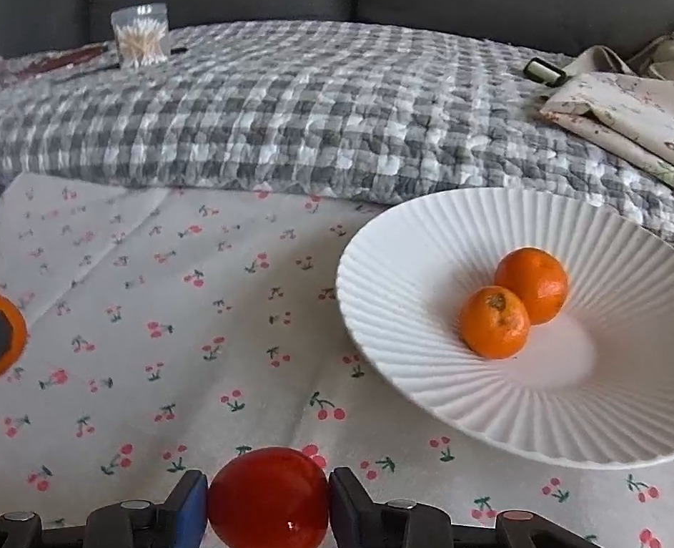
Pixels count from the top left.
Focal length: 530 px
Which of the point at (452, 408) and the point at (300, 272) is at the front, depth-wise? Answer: The point at (452, 408).
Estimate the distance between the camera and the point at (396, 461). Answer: 22.1 centimetres.
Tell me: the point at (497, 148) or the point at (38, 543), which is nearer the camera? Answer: The point at (38, 543).
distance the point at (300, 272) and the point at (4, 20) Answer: 116.5 centimetres.
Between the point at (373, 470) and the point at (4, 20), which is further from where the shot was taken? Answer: The point at (4, 20).
